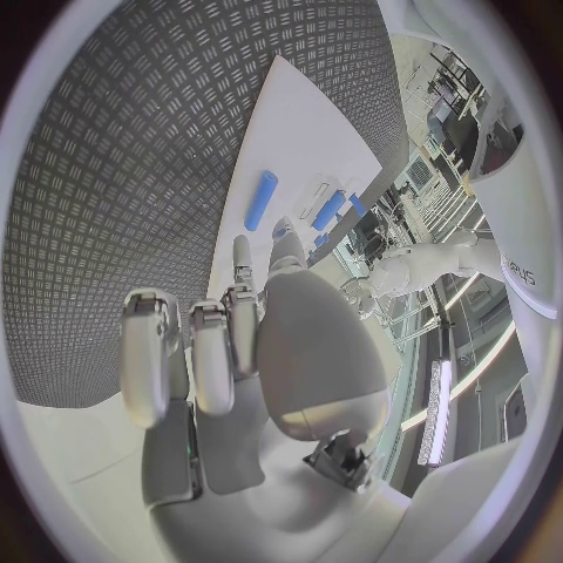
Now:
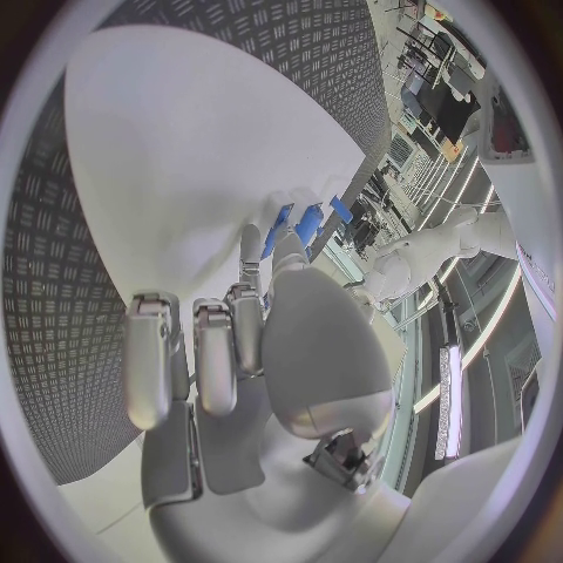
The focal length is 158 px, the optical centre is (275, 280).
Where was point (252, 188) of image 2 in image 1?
[308, 165]
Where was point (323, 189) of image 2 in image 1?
[346, 183]
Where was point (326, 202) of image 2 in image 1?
[348, 194]
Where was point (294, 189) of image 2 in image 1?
[328, 176]
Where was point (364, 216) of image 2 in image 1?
[377, 229]
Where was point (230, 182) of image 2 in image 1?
[301, 157]
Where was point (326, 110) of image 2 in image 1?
[355, 130]
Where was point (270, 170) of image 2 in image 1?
[319, 158]
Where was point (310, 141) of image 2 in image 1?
[343, 147]
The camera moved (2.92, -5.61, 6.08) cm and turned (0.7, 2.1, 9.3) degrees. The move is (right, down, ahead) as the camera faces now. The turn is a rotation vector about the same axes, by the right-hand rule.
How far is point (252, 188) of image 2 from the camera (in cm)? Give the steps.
Same point in image 1: (308, 165)
Lens distortion: too large to triangulate
Estimated depth ≈ 9.7 cm
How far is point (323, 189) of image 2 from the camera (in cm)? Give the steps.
Same point in image 1: (346, 183)
Lens distortion: too large to triangulate
Estimated depth ≈ 19.3 cm
